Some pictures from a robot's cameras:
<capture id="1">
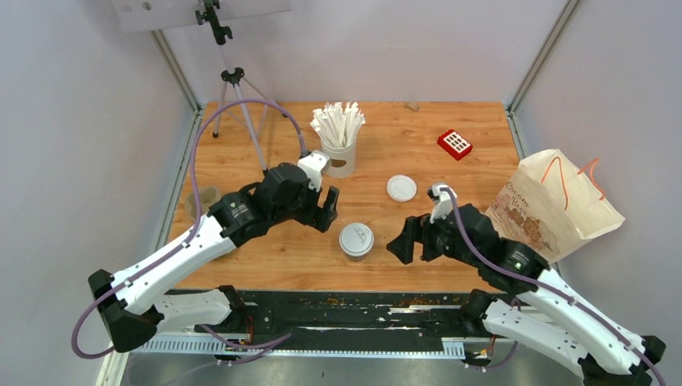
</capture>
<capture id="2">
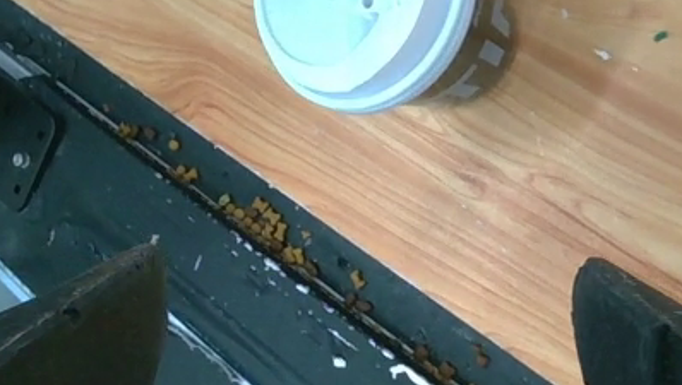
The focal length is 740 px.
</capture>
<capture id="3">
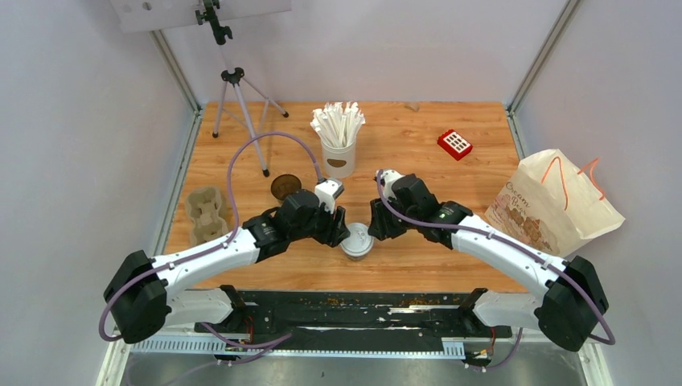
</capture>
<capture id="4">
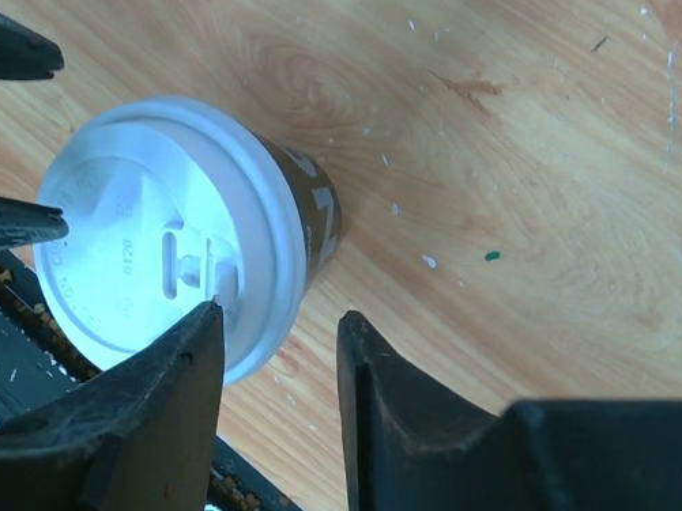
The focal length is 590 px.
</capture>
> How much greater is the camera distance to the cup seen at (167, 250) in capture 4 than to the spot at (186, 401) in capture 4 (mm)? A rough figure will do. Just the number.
56
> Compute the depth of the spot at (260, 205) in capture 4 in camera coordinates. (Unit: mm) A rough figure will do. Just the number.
153
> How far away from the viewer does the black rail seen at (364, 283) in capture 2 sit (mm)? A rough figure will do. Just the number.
385
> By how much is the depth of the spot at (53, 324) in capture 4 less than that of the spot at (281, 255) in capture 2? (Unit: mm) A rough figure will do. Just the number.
83
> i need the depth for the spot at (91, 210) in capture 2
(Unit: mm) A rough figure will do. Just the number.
471
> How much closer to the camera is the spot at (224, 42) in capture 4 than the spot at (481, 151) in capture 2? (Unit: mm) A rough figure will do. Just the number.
86
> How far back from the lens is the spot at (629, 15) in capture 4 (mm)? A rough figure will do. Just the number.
215
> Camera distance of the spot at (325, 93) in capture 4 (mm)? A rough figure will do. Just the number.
249
